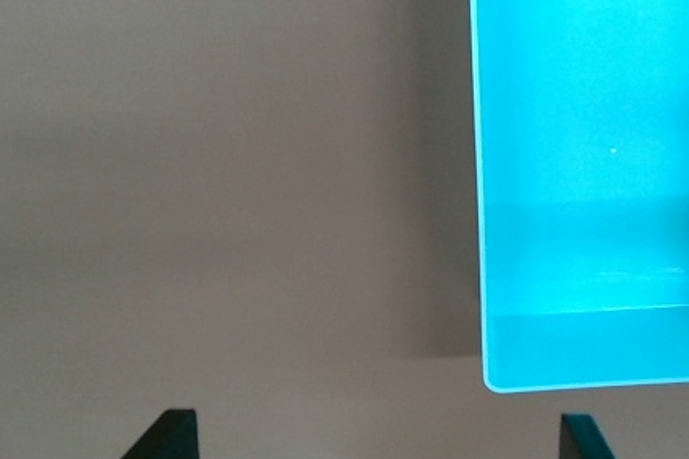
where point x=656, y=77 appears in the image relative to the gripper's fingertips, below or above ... Above.
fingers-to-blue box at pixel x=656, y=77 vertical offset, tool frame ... Up: 4.8 inches.
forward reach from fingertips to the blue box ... 13.4 inches.
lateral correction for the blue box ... Right.
